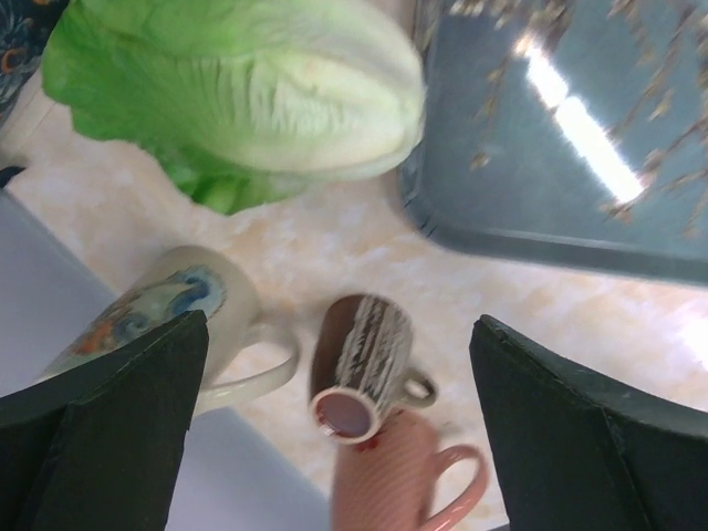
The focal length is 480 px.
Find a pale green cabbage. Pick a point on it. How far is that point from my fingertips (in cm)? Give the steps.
Where the fingertips would meet: at (334, 327), depth ≈ 14.9 cm
Pale green cabbage: at (262, 91), depth ≈ 20.6 cm
Forward = object depth - fingertip depth = 20.6 - 14.9 = 5.7 cm
Right of the fingertips ≈ -3.1 cm
Down from the fingertips ≈ -9.4 cm
Total distance = √(forward² + right² + down²) = √(5.7² + (-3.1)² + (-9.4)²) = 11.4 cm
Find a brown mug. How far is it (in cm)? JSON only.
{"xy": [366, 378], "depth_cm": 27.4}
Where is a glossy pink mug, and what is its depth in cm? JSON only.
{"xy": [393, 467], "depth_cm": 32.9}
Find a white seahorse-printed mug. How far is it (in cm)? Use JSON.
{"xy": [194, 281], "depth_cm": 31.7}
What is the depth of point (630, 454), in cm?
6.8
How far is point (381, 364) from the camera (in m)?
0.286
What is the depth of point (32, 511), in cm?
6.6
